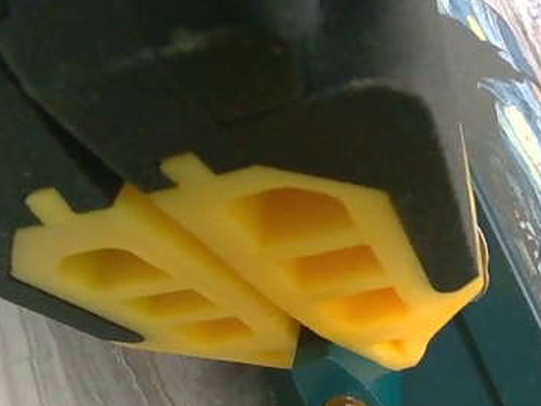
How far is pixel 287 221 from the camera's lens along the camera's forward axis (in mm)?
60

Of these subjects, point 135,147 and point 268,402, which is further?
point 268,402

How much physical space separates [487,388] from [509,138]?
2.82 inches

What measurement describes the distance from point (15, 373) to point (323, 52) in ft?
0.43

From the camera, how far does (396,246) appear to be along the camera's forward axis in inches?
2.38

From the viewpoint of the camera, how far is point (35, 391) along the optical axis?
14.5 centimetres

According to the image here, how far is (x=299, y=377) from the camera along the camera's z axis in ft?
0.29

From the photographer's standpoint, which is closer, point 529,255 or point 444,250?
point 444,250

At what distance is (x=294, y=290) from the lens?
0.07 metres

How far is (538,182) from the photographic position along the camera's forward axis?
15.3 centimetres

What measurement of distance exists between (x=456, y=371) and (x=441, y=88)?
0.273 ft

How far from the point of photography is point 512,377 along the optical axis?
0.11 m

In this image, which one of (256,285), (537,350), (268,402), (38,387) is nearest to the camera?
(256,285)

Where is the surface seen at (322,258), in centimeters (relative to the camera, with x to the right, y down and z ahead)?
(0.6, 0.6, 6.8)

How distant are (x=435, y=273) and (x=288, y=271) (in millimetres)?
17

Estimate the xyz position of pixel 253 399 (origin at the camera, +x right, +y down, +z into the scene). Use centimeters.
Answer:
(-0.5, 6.0, 17.7)

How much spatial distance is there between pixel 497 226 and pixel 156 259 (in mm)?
77

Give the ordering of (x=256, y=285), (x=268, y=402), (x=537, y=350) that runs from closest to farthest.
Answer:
1. (x=256, y=285)
2. (x=537, y=350)
3. (x=268, y=402)

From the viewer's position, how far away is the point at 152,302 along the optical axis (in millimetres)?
78

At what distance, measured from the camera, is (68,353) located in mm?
154

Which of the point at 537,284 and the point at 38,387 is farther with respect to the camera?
the point at 38,387

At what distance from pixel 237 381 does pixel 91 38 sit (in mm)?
152

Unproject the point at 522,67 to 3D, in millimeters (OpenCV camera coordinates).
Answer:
(90, -49, 208)
